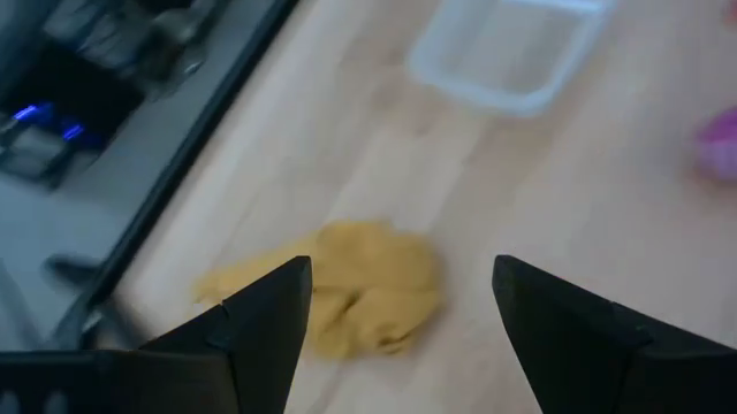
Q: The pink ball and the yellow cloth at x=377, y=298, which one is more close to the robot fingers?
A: The yellow cloth
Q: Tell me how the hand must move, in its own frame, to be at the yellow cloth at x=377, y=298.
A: Left: 0.7 cm, down: 8.5 cm, forward: 11.7 cm
